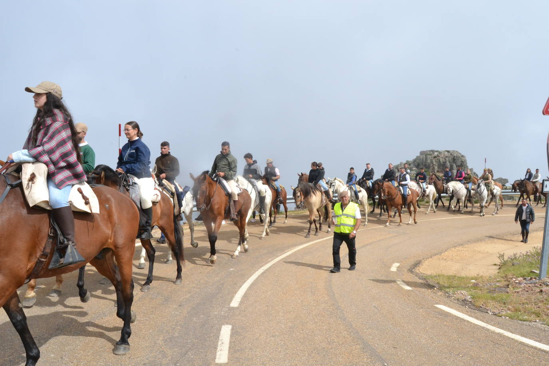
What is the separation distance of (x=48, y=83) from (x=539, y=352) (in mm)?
6991

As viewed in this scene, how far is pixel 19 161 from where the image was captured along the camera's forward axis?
158 inches

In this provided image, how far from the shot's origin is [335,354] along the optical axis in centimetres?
488

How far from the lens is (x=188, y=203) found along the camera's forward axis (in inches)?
488

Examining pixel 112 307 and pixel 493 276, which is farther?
pixel 493 276

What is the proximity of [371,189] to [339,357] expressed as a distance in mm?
19814

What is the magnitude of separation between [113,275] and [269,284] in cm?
389

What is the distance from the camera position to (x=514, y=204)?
109 feet

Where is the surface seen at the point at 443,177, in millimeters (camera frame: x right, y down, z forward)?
(14607, -500, 32750)

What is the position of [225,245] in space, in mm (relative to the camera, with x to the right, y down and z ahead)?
(-1743, 2231, 13625)

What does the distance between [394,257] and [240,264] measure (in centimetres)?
543

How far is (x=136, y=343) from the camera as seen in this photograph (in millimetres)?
5199

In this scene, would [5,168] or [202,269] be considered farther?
[202,269]

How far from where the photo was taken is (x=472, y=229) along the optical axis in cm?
1947

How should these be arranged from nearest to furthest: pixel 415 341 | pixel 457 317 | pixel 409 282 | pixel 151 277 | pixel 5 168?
pixel 5 168
pixel 415 341
pixel 457 317
pixel 151 277
pixel 409 282

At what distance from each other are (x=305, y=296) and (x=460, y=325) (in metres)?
2.82

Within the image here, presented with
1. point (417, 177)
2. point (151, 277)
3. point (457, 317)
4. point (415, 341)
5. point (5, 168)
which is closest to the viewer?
point (5, 168)

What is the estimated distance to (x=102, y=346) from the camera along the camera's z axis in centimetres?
505

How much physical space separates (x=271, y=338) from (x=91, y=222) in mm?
2893

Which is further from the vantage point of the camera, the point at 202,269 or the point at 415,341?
the point at 202,269

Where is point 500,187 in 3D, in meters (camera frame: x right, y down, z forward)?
(16.80, 0.34, 28.27)

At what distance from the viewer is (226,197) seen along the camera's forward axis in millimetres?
11375

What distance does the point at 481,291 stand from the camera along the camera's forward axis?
839cm
